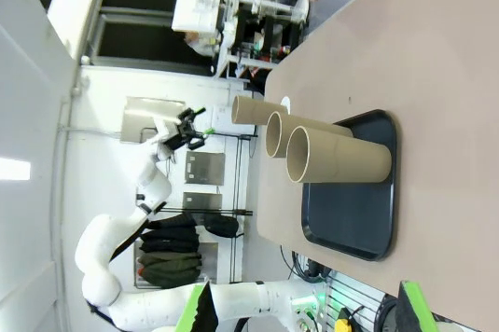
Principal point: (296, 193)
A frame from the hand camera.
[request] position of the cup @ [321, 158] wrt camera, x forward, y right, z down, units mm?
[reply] (478, 35, -57)
